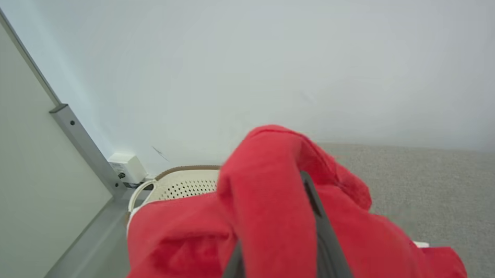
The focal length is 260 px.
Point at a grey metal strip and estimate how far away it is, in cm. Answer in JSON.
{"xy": [61, 112], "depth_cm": 58.9}
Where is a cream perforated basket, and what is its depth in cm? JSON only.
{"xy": [189, 180], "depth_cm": 70.9}
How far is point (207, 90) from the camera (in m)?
0.541
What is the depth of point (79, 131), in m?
0.627
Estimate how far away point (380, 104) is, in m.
0.453
